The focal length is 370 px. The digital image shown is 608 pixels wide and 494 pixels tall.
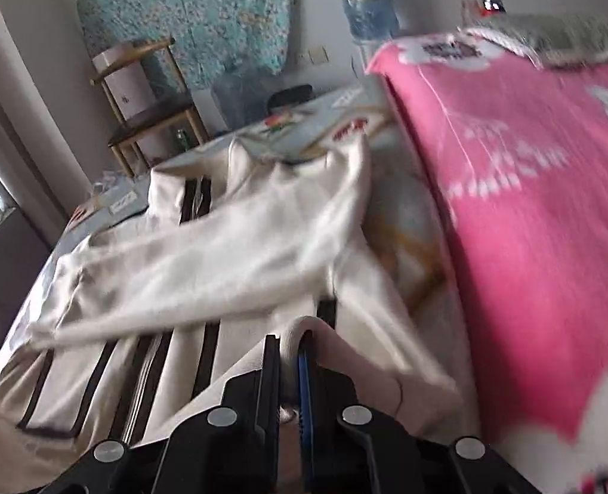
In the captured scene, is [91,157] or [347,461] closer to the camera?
[347,461]

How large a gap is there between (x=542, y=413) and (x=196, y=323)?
294 millimetres

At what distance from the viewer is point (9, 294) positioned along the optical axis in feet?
4.155

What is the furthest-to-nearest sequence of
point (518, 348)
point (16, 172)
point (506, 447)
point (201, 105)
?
point (201, 105) → point (16, 172) → point (518, 348) → point (506, 447)

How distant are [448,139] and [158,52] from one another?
6.325 feet

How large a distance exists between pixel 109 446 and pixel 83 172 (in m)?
1.958

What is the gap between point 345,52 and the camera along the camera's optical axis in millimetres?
1844

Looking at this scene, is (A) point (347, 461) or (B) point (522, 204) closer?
(A) point (347, 461)

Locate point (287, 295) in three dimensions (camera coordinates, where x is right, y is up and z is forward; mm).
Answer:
(-14, -41, 307)

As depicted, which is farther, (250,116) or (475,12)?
(250,116)

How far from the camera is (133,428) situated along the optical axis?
0.827 ft

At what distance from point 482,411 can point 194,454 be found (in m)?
0.219

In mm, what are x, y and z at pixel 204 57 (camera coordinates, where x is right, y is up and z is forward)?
(-545, 1074, 1825)

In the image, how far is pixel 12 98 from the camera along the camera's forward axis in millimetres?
1303

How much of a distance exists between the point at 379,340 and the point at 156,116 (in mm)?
1548

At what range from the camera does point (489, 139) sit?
0.380 meters

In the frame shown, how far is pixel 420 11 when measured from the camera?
1.653m

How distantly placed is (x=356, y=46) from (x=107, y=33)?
1434 mm

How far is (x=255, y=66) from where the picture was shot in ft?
6.072

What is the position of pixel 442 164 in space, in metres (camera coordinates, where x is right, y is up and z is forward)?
(0.162, 0.096, 0.400)

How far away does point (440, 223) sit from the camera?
34.4cm

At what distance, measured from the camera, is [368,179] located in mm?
375

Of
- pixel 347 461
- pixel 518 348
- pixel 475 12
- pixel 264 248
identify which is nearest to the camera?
pixel 347 461
